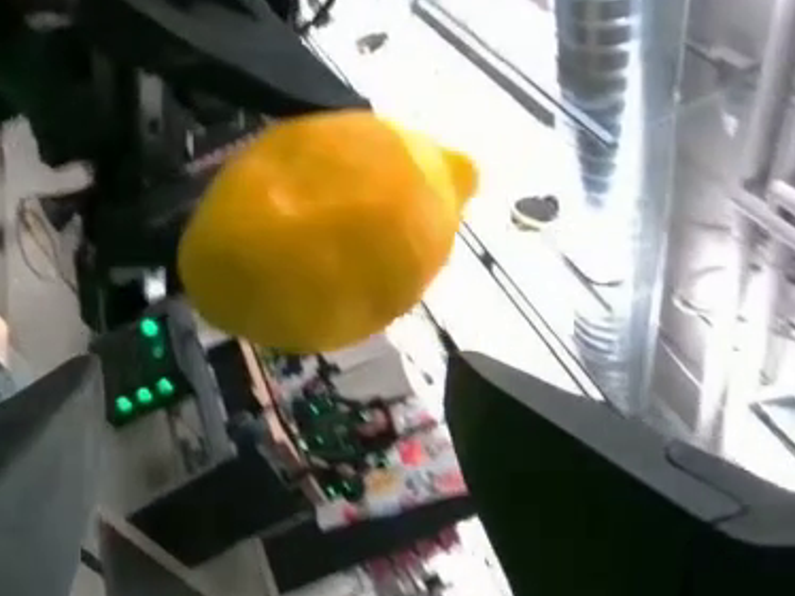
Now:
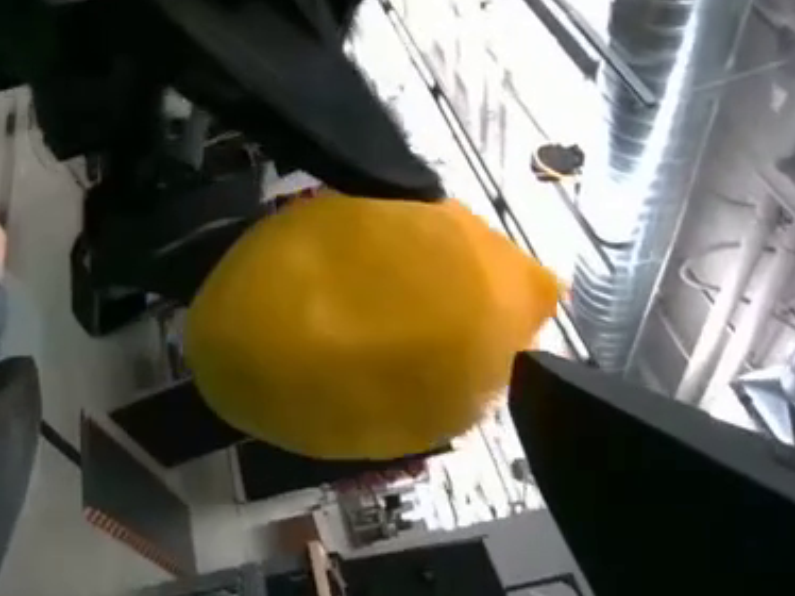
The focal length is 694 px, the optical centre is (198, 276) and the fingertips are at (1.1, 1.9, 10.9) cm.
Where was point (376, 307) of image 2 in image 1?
[321, 187]
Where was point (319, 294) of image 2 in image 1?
[276, 187]
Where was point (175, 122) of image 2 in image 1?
[151, 123]
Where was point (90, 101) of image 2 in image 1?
[77, 114]
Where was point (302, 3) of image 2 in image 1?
out of view
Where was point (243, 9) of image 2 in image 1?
[195, 8]
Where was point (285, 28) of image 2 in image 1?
[230, 16]
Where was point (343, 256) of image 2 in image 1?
[290, 155]
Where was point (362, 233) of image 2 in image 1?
[303, 140]
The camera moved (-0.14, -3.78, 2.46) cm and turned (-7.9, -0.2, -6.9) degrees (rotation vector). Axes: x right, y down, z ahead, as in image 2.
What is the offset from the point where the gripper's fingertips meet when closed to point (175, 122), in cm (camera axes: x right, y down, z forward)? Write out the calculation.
Same point in image 1: (151, 123)
Lens distortion: small
With the camera's turn undone = (151, 123) rotated by (7.9, 0.2, 6.9) degrees = (177, 14)
Parallax in y = 14 - 122 = -108 px
Pixels from centre = 14 - 276 = -262 px
Depth = (focal length * move down - pixels from centre * move ahead) / parallax = (694 * (-3.78) - (-262) * 2.46) / (-108) = (-2623.32 - (-644.52)) / (-108) = -1978.8 / (-108) = 18.3 cm
Right of the camera = (x - centre x) * depth / focal length = (175 - 198) * 18.3 / 694 = -0.6 cm
Down from the camera = (y - centre y) * depth / focal length = (122 - 276) * 18.3 / 694 = -4.1 cm
From the fingertips = (right, down, depth) - fingertips = (-0.6, -4.1, 18.3) - (1.1, 1.9, 10.9) = (-1.7, -6.0, 7.4) cm
If I closed now, would that point be between the fingertips? no
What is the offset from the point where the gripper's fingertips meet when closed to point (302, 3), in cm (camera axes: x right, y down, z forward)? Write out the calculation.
Same point in image 1: out of view, so can't triangulate
Depth ~ 14.6 cm
Right of the camera = (x - centre x) * depth / focal length = (302 - 198) * 14.6 / 694 = 2.2 cm
Down from the camera = (y - centre y) * depth / focal length = (3 - 276) * 14.6 / 694 = -5.7 cm
From the fingertips = (right, down, depth) - fingertips = (2.2, -5.7, 14.6) - (1.1, 1.9, 10.9) = (1.1, -7.6, 3.7) cm
If I closed now, would that point be between the fingertips? no
